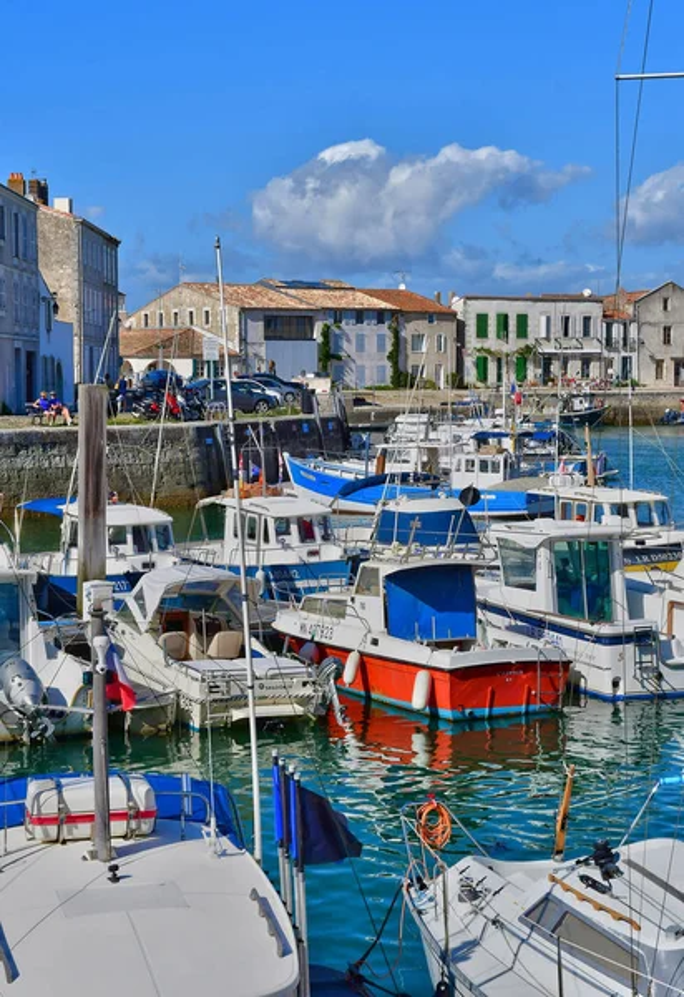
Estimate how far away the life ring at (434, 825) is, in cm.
1147.3
